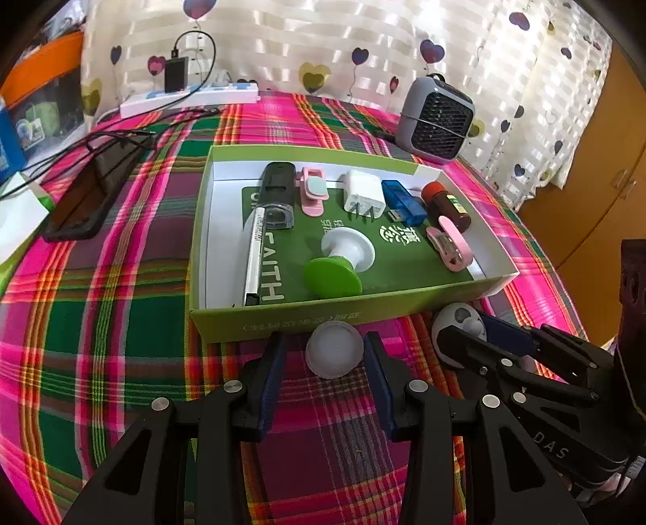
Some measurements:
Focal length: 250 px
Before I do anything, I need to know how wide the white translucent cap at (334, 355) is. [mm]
Approximately 30 millimetres.

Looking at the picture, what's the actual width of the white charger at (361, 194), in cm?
Approximately 3.4 centimetres.

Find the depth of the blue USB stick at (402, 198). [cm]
Approximately 20.9 centimetres.

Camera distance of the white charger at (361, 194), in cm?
Approximately 18.7 centimetres.

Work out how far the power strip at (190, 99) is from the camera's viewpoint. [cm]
Approximately 29.1 centimetres.

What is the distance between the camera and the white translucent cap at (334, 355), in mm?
Approximately 114 millimetres.

